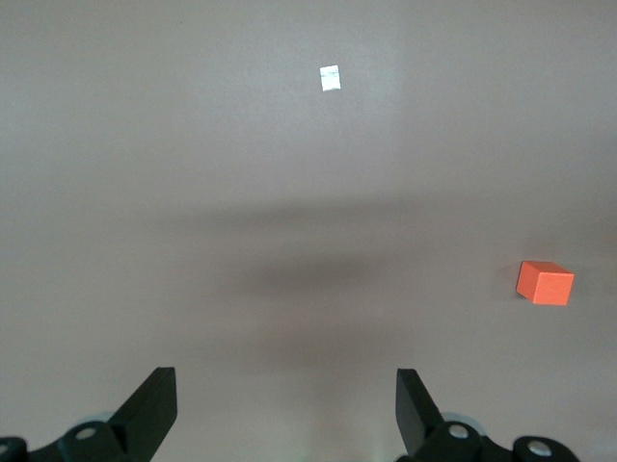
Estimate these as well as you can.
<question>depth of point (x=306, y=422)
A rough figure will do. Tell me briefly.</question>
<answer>Roughly 63 cm.</answer>
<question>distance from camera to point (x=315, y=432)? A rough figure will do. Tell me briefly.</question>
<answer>About 64 cm from the camera.</answer>
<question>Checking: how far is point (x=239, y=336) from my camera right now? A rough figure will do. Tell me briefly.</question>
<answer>It's about 59 cm away.</answer>
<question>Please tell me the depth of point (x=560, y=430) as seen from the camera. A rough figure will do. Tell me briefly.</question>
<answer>The camera is 64 cm from point (x=560, y=430).</answer>
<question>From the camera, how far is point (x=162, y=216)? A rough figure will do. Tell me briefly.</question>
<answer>54 cm from the camera.</answer>
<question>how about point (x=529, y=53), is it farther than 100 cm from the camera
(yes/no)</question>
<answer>No</answer>
